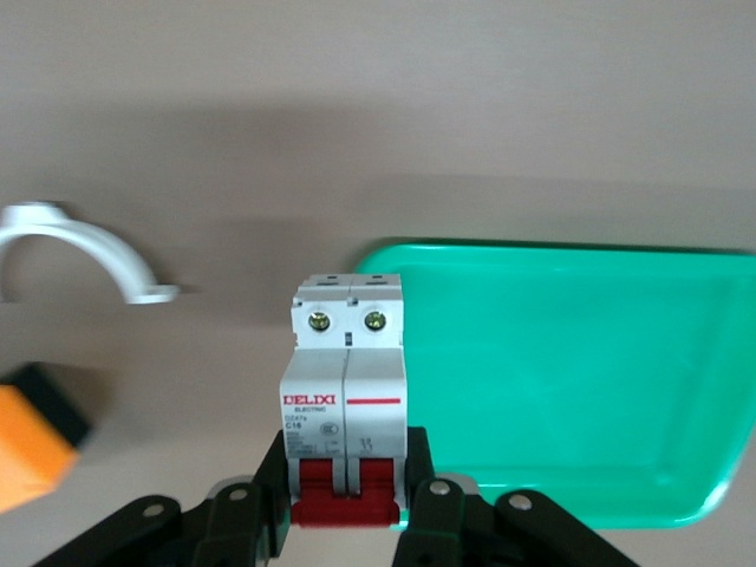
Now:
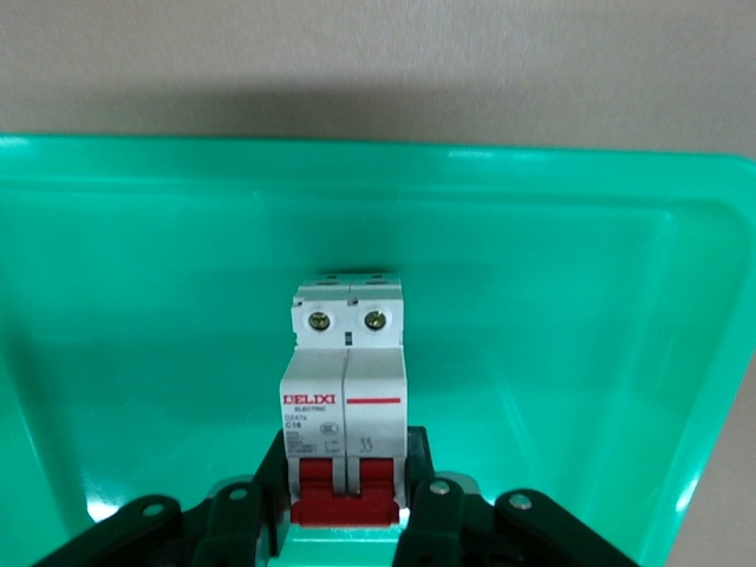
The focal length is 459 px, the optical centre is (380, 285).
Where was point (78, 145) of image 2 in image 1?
[494, 249]
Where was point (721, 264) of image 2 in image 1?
out of view
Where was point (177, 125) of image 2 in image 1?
[519, 234]
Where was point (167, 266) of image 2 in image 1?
[491, 302]
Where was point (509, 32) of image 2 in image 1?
[682, 195]
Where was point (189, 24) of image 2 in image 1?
[538, 190]
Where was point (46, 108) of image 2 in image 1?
[458, 225]
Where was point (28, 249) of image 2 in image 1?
[422, 293]
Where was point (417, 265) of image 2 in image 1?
[619, 302]
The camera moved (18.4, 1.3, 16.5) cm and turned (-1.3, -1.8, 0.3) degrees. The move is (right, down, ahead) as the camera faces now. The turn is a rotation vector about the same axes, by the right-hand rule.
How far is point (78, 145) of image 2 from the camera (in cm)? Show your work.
Same point in image 1: (494, 249)
Lens distortion: small
Corrected for the turn = (494, 249) rotated by (1.3, 1.8, -0.3) degrees = (509, 238)
Disparity in x = 509 - 78 = 431 px
Pixels from centre = 509 - 380 = 129 px
Depth = (focal length * move right - pixels from centre * move ahead) / disparity = (459 * 18.4 - 129 * 16.5) / 431 = (8445.6 - 2128.5) / 431 = 6317.1 / 431 = 14.7 cm
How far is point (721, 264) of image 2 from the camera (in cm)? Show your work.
Same point in image 1: out of view, so can't triangulate
Depth ≈ 16.6 cm
